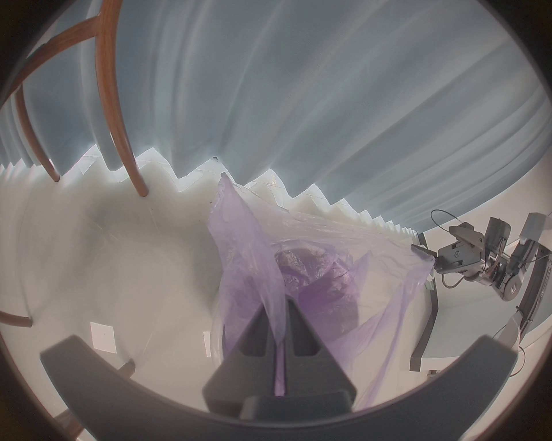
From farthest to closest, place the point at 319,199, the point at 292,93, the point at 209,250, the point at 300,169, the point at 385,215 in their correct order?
1. the point at 385,215
2. the point at 319,199
3. the point at 300,169
4. the point at 209,250
5. the point at 292,93

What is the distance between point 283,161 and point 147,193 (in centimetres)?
43.8

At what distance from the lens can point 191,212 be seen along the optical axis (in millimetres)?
388

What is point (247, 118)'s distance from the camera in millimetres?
292

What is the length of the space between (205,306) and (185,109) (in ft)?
1.428

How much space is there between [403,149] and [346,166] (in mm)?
218

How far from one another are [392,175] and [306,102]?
507mm

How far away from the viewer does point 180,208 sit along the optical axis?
377 millimetres

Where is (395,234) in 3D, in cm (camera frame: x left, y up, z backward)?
(-101.0, -10.9, -104.6)

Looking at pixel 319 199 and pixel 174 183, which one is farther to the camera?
pixel 319 199

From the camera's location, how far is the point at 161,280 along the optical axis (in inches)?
11.25

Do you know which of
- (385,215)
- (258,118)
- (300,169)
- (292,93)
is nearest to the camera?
(292,93)

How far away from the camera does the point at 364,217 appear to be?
0.843m

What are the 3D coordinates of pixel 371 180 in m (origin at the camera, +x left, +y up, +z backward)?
(-0.357, 0.152, -0.486)

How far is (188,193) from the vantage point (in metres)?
0.403

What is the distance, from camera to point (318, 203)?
2.229 feet

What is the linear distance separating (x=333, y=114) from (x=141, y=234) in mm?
576

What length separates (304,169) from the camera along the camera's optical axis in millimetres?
453

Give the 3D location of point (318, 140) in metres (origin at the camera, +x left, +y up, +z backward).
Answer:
(-0.122, 0.227, -0.378)

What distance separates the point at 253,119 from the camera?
0.285 meters

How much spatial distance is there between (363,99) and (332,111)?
0.084 meters

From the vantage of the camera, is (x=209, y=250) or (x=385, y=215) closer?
(x=209, y=250)

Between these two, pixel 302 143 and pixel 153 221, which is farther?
pixel 302 143
